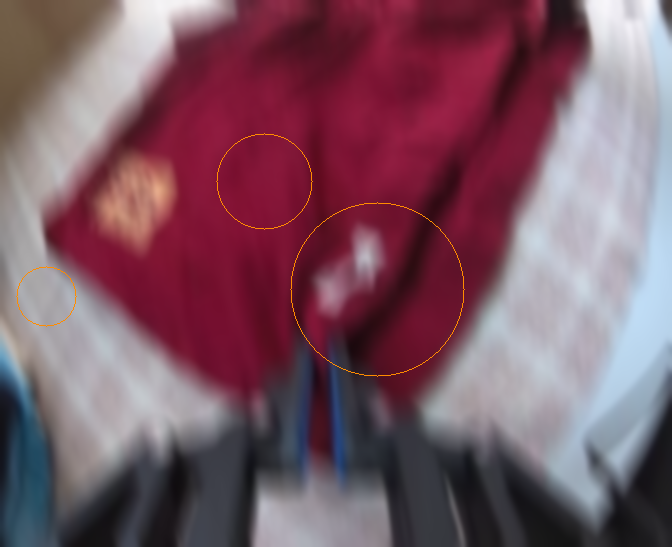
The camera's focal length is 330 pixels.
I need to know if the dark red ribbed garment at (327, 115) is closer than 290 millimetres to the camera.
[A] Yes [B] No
A
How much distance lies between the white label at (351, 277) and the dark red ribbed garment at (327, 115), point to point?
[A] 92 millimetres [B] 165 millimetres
A
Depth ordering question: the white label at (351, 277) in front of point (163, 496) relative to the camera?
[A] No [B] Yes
A
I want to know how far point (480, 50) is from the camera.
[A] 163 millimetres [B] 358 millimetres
A
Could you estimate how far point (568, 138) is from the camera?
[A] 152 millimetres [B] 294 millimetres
A
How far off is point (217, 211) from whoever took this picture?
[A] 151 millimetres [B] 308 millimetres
A
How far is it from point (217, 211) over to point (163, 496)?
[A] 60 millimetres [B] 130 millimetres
B
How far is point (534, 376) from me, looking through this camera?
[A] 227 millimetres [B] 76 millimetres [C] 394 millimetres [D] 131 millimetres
D
